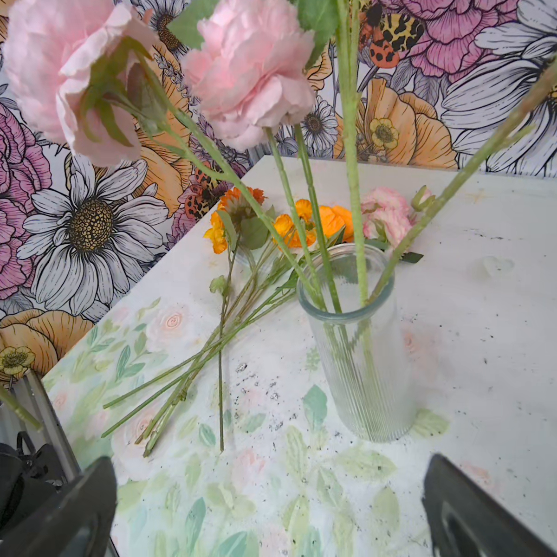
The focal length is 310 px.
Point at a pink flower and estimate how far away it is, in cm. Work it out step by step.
Position in the image: (245, 78)
Edge pixels: (196, 96), (311, 31)
Apparent size = sqrt((311 - 196)^2 + (96 - 31)^2) = 132 px
Physical size: about 6.7 cm
Depth = focal length * physical size / apparent size = 310 * 6.7 / 132 = 15.7 cm
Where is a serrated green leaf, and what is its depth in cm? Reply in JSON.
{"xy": [183, 22], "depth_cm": 17.9}
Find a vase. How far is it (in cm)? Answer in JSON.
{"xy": [357, 333], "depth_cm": 21.1}
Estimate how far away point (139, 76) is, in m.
0.169
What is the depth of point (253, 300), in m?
0.520
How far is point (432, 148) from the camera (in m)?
0.562
